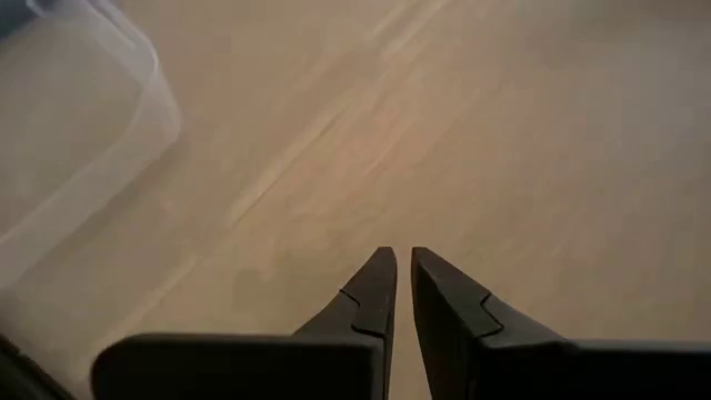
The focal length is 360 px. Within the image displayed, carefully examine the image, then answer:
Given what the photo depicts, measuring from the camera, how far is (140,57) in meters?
0.265

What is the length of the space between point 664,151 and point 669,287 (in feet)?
0.419

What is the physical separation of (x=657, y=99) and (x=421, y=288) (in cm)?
39.9

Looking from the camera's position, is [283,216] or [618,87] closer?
[283,216]

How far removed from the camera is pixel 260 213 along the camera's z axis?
0.871 ft

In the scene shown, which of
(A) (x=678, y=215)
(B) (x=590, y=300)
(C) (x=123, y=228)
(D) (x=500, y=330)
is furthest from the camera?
(A) (x=678, y=215)

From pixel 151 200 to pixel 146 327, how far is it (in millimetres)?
87

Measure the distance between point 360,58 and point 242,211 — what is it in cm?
15.7

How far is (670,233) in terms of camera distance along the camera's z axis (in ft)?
1.080

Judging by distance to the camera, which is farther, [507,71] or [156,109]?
[507,71]

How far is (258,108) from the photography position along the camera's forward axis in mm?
276

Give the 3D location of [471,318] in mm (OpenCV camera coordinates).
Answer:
(20, 20, 64)

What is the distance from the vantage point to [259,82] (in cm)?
27.9

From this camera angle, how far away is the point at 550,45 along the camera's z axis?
33.5 centimetres

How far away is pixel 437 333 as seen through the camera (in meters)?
0.078

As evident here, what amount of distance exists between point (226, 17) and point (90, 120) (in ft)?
0.414

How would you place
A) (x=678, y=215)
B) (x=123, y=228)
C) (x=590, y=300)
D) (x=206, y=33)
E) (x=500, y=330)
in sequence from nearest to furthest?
1. (x=500, y=330)
2. (x=123, y=228)
3. (x=206, y=33)
4. (x=590, y=300)
5. (x=678, y=215)

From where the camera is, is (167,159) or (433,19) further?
(433,19)

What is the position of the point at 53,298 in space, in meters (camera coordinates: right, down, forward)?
(-0.201, 0.062, 0.234)

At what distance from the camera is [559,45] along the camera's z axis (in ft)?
1.104

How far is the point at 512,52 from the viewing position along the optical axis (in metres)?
0.326

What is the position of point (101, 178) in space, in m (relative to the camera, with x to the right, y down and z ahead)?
(-0.177, -0.018, 0.245)

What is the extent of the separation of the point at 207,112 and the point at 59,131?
3.88 inches
